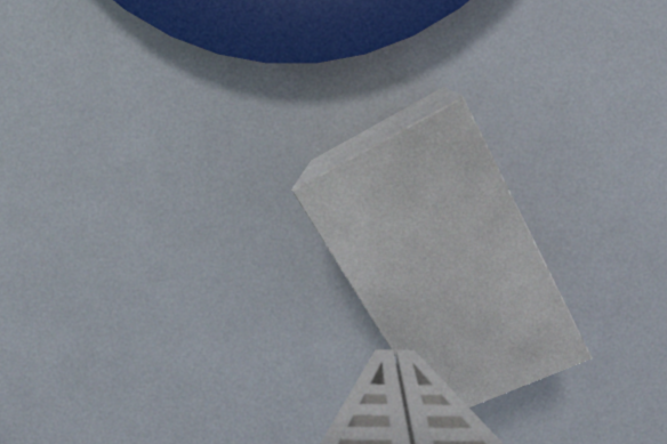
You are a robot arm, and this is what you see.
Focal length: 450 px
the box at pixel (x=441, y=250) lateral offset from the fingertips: 0.027 m right
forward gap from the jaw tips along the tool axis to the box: 0.086 m
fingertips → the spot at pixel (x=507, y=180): 0.155 m
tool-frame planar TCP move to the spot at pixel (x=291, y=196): 0.042 m left, 0.004 m up
